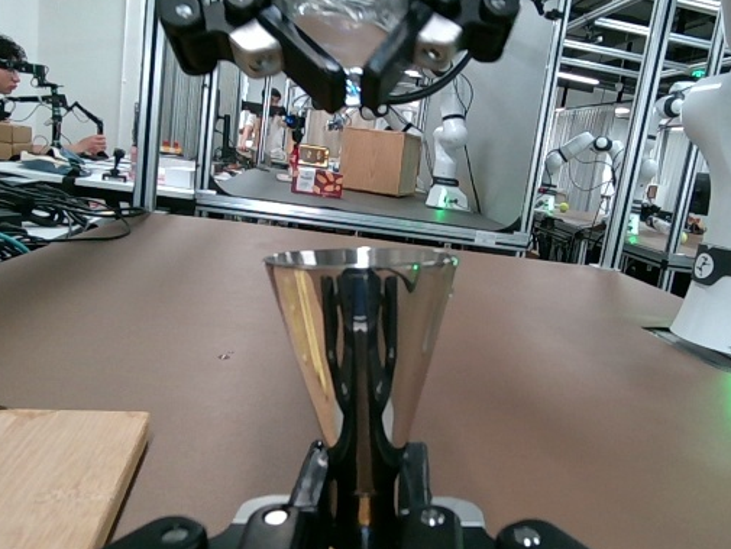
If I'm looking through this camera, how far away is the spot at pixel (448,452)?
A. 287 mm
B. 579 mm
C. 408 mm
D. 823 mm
C.
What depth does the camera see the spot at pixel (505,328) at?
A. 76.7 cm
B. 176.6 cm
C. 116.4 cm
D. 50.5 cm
A.
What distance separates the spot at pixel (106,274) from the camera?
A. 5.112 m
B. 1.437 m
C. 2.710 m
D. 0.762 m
D.
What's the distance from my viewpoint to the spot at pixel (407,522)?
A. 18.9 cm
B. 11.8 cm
B.
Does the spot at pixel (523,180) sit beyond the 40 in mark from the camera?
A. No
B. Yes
B.
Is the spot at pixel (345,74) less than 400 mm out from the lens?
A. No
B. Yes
B.
